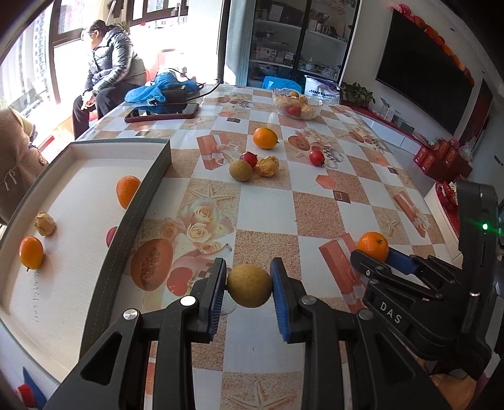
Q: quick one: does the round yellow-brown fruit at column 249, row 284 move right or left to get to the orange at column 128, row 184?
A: left
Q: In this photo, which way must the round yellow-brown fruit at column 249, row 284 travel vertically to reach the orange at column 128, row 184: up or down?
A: up
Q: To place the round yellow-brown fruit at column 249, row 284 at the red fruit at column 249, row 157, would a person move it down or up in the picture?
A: up
